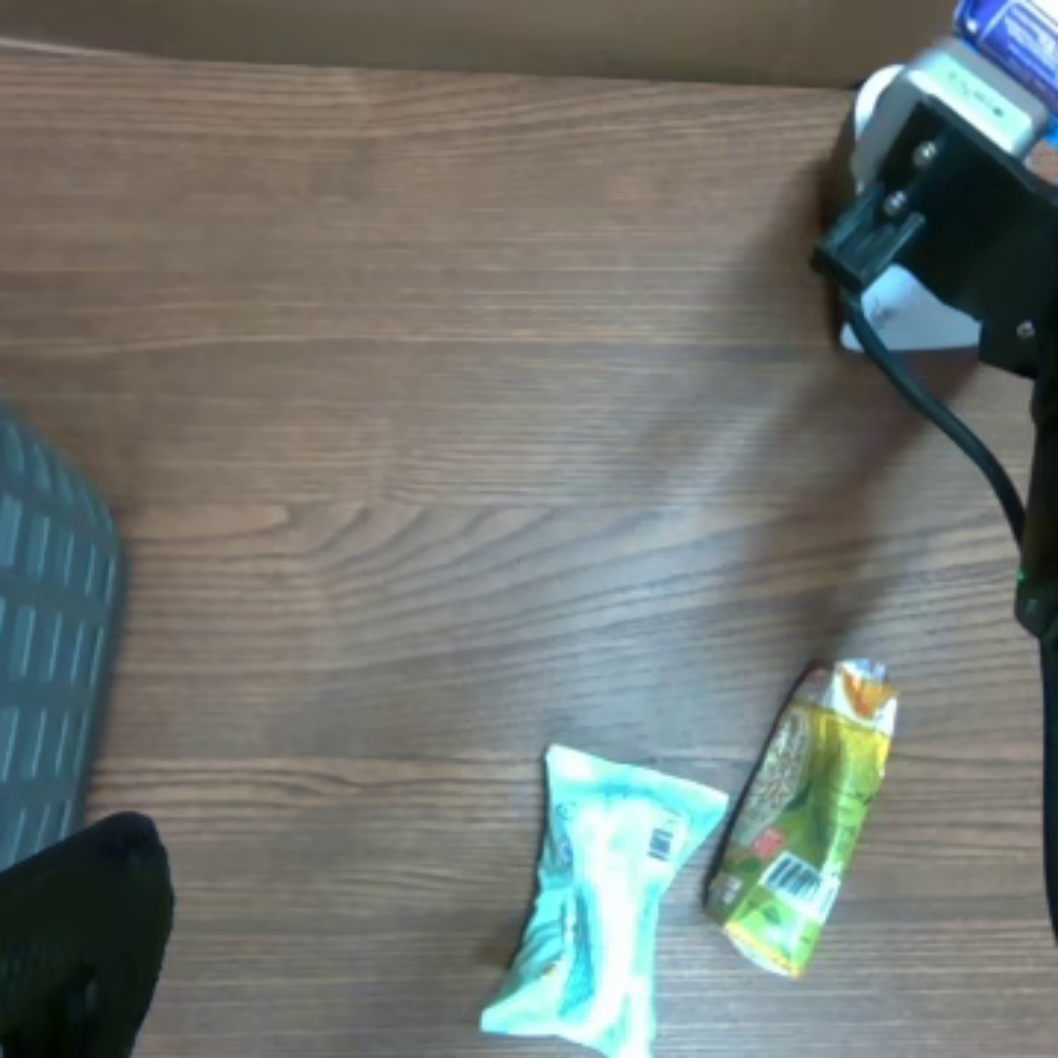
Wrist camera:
Estimate the camera's range to the green snack packet at (x=777, y=880). -> 16.0 in.
From end to end, how long is the green snack packet at (x=777, y=880)? -> close to 5.3 in
Quick check: how far is the teal packet at (x=633, y=818) from the green snack packet at (x=777, y=880)? -> 2.7 in or so.
